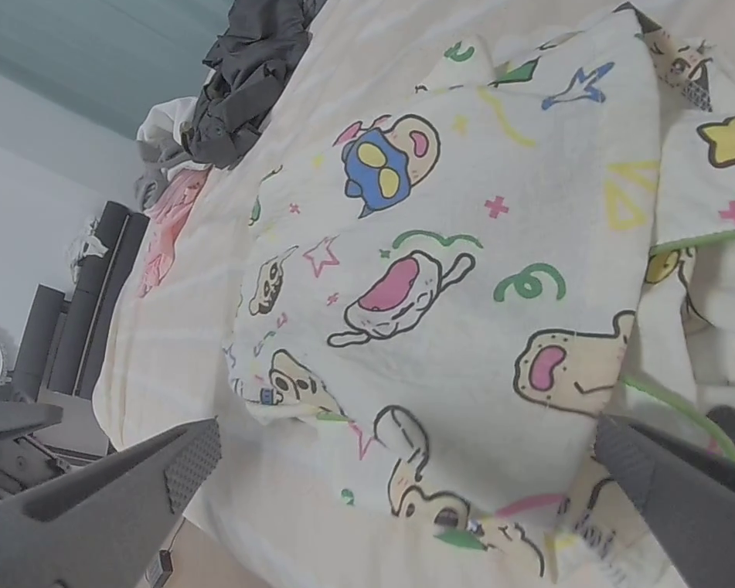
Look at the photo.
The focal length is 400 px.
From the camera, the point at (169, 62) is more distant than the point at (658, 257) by 1669 millimetres.
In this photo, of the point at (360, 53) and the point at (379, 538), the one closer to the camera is the point at (379, 538).
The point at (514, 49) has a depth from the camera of 200 millimetres.
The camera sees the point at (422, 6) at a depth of 298 millimetres.
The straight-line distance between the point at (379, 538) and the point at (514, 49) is 281 millimetres.
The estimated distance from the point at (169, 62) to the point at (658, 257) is 2334 millimetres.
